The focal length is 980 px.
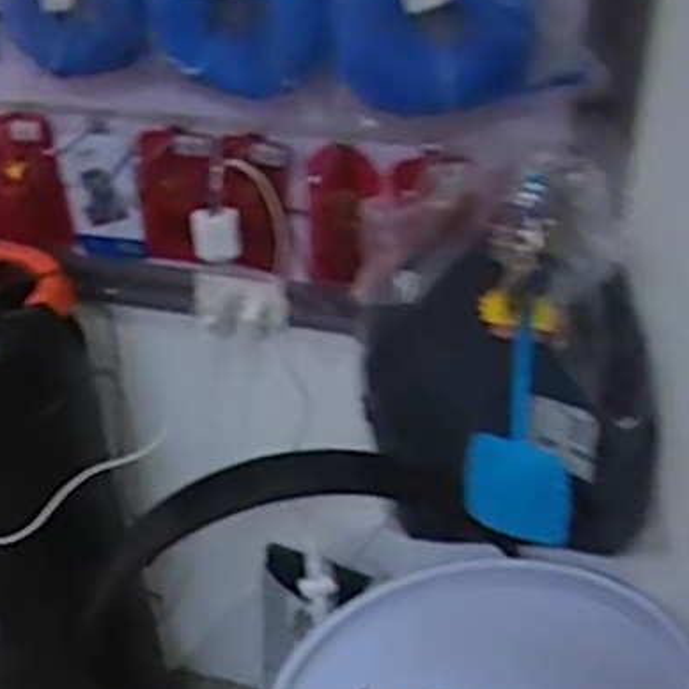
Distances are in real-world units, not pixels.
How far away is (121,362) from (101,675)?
1.374 feet

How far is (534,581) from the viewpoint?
1.260 m

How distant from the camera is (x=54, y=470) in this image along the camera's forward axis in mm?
1133

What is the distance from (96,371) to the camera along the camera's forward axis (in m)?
1.244

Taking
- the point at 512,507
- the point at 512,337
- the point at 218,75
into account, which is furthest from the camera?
the point at 512,507

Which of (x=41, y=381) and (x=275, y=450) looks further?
(x=275, y=450)

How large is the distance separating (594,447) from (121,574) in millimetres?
616

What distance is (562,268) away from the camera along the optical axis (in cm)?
95.7

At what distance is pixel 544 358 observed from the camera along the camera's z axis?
1.038 m

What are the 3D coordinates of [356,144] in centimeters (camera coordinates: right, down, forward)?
(1.3, -20.7, 101.9)

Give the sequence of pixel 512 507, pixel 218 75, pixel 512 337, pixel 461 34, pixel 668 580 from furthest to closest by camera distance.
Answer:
1. pixel 668 580
2. pixel 512 507
3. pixel 512 337
4. pixel 218 75
5. pixel 461 34

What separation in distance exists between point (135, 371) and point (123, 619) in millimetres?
356

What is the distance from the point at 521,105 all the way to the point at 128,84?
16.24 inches

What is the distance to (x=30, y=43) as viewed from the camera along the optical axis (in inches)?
38.70

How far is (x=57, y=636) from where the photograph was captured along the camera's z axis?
1.220m

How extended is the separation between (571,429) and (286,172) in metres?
0.429

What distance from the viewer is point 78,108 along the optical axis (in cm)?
106.8

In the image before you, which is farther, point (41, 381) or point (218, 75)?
point (41, 381)

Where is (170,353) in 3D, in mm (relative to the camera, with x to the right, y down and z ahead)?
(-217, 11, 1228)

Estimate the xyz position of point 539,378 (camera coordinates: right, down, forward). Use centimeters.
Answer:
(21.1, 3.7, 107.2)

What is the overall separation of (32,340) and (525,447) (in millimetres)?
544

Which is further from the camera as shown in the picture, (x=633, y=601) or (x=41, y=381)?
(x=633, y=601)

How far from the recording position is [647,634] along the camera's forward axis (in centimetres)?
124.7
